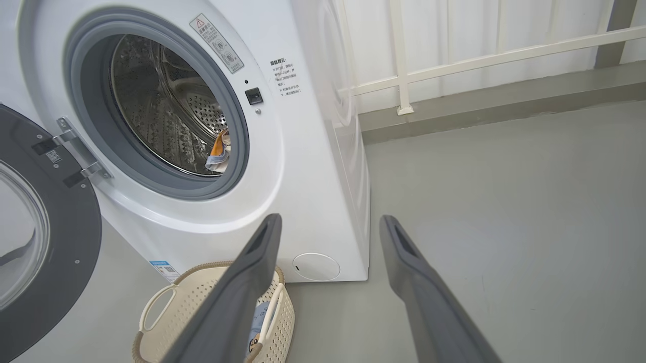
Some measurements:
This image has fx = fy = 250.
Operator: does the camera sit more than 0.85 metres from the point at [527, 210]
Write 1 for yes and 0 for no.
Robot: 0
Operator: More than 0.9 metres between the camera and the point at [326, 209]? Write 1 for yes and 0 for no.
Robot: 0
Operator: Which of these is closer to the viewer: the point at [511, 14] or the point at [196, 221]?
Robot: It looks like the point at [196, 221] is nearer.
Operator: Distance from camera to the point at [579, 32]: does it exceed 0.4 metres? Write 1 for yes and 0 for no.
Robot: 1
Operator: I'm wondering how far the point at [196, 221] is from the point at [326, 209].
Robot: ~0.319 metres
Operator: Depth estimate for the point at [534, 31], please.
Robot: 0.929 metres, roughly.
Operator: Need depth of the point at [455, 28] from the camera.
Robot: I'd say 0.962 metres.
